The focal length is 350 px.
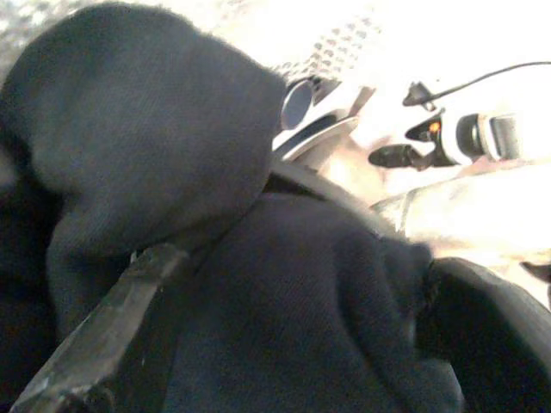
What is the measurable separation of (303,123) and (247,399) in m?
0.317

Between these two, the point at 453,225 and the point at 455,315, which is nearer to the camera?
the point at 455,315

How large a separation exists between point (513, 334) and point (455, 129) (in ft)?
1.226

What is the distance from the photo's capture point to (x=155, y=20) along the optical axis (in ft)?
0.290

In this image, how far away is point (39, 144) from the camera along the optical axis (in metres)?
0.087

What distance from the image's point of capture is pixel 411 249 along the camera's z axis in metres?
0.100

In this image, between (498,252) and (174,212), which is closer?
(174,212)

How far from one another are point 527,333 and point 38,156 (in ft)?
0.373

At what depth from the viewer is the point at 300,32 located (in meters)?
0.193

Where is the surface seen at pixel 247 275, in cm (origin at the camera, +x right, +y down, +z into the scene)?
(-0.9, 2.0, 10.0)

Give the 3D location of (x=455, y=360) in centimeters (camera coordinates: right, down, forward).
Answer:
(4.1, 3.6, 8.1)

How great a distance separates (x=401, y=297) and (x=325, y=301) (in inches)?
0.82

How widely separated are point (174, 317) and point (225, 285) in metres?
0.021

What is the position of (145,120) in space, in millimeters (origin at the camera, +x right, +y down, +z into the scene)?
(-32, -20, 83)

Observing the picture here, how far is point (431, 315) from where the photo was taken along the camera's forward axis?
3.56 inches

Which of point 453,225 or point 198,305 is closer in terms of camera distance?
point 198,305

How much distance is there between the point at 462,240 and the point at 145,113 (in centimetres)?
36.7

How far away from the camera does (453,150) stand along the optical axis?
39.2cm

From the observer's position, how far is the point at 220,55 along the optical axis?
0.313ft

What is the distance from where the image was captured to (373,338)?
0.086m

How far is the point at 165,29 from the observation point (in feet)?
0.290
